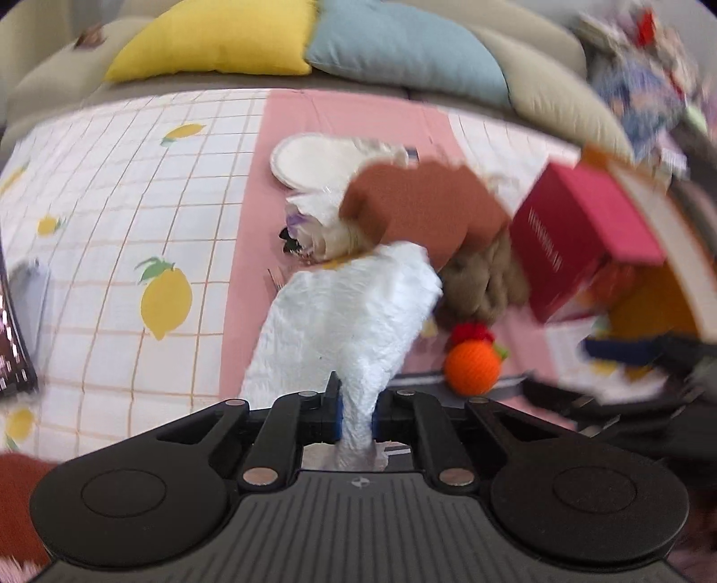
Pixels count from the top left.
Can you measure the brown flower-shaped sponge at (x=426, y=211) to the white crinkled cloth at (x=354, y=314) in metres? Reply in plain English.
Estimated: 0.110 meters.
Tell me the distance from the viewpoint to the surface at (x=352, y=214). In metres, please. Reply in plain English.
It's 0.222 meters away.
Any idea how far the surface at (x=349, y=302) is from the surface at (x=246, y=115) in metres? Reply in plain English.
0.403 meters or so.
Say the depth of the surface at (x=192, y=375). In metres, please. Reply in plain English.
I'd estimate 0.214 meters.
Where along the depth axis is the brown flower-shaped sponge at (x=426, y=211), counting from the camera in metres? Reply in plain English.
About 0.207 meters.
